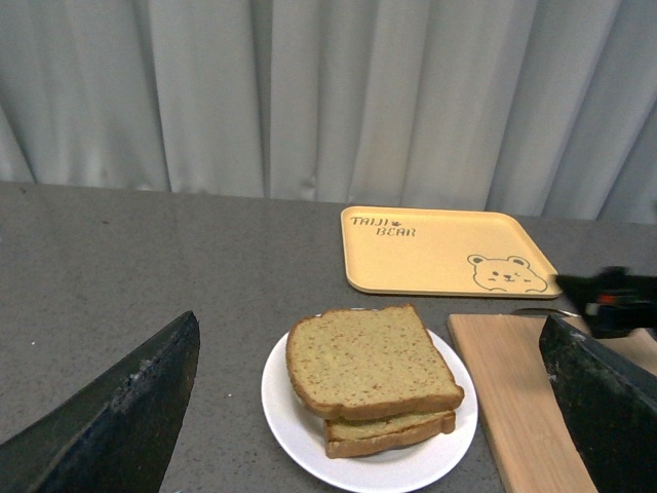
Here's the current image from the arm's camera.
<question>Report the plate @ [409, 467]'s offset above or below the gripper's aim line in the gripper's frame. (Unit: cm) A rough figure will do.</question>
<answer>Move the gripper 24 cm down.</answer>
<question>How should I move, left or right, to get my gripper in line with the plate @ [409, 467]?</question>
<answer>Easy: right.</answer>
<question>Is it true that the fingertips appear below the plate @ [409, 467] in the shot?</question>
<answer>No.</answer>
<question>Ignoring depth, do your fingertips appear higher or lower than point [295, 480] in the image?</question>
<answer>In the image, the fingertips appear higher than point [295, 480].</answer>
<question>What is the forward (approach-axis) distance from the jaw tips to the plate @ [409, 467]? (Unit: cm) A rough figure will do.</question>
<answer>12 cm from the fingertips.</answer>
